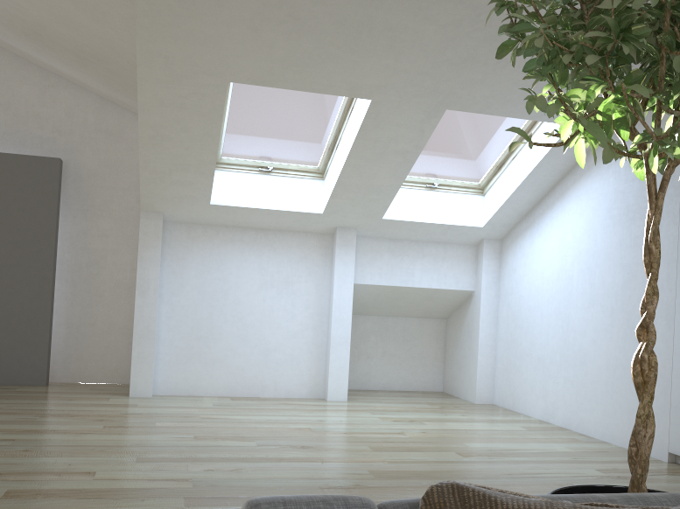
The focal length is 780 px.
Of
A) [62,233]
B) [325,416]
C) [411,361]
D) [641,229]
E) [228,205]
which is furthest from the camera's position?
[411,361]

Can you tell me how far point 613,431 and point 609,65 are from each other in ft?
16.0

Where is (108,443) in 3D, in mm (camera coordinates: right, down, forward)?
(-1469, 1204, 4974)

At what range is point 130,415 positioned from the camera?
613cm

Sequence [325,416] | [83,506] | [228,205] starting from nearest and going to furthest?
[83,506] → [325,416] → [228,205]

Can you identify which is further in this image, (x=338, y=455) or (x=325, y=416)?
(x=325, y=416)

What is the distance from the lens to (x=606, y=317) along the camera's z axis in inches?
238

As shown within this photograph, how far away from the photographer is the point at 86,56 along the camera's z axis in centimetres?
689

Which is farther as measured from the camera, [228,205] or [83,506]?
[228,205]

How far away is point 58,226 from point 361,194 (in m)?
3.14

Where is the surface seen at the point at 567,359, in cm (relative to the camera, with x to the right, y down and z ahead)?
(196, 90, 657)

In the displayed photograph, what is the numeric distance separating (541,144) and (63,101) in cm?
729

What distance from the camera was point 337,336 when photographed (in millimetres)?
7641

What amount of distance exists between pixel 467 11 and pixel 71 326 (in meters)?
5.27

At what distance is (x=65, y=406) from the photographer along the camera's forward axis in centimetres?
647

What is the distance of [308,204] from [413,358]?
248 centimetres

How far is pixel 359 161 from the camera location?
6.58 meters

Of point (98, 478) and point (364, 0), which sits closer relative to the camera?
point (98, 478)

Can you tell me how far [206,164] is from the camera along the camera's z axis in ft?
21.6

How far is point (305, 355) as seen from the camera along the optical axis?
7736 mm

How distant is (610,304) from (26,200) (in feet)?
18.2

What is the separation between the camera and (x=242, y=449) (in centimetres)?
499

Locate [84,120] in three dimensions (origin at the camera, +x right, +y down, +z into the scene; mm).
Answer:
(-2620, -1375, 8226)
